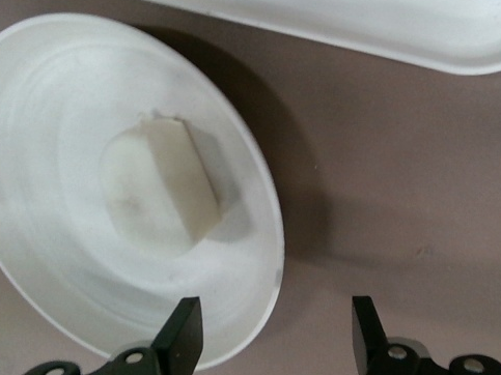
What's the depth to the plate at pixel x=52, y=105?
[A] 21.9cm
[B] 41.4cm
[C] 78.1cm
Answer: A
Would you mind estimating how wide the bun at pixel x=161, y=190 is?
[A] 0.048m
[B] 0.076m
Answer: A
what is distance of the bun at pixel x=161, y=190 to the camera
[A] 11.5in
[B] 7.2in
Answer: B
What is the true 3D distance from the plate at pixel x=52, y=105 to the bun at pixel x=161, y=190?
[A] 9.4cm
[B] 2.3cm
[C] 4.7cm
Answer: A
